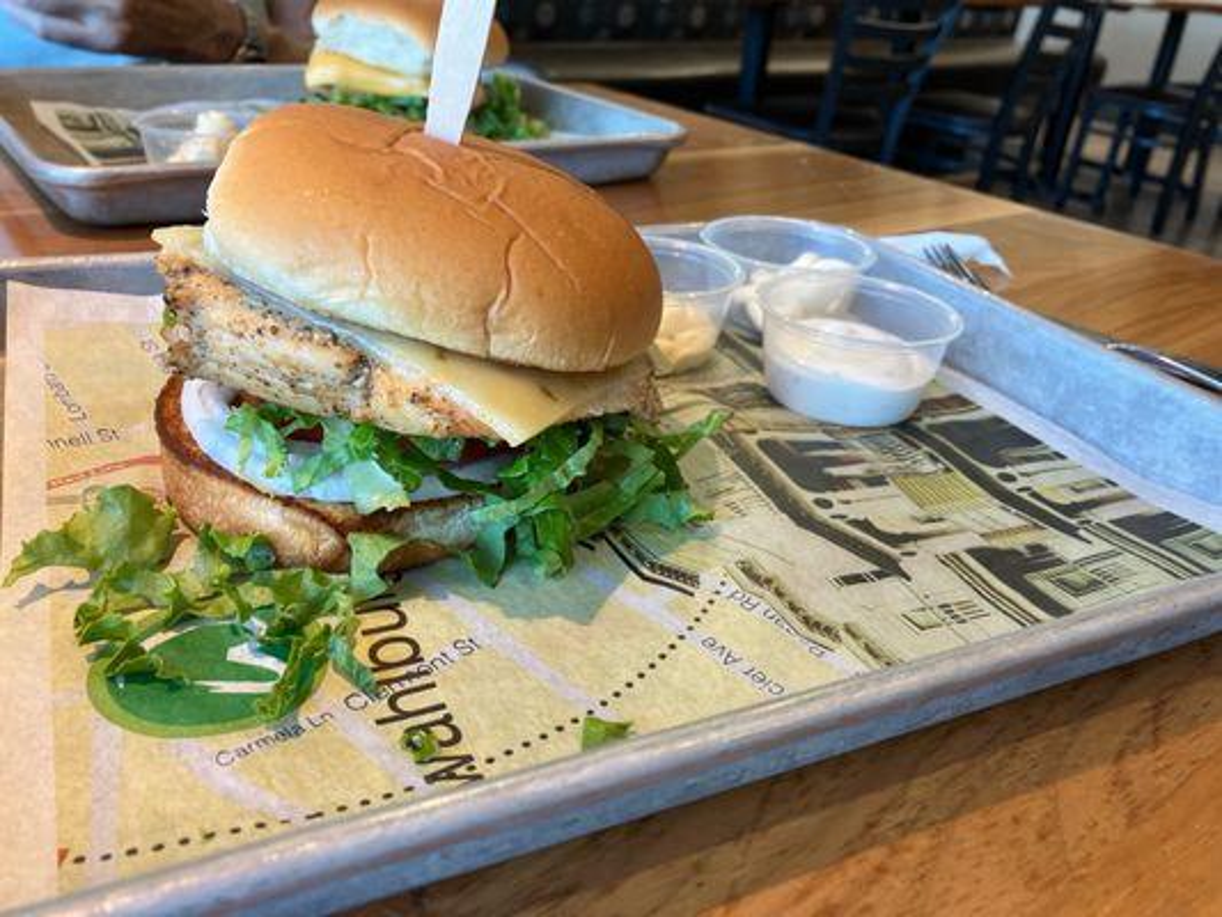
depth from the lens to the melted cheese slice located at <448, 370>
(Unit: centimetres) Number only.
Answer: 36.8
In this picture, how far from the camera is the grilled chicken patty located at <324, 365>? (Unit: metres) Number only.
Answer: 0.365
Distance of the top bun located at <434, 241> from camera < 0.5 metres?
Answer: Yes
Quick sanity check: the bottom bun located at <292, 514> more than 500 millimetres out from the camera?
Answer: No
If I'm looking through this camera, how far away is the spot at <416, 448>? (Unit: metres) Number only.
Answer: 0.380
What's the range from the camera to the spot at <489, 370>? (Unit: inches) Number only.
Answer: 14.7
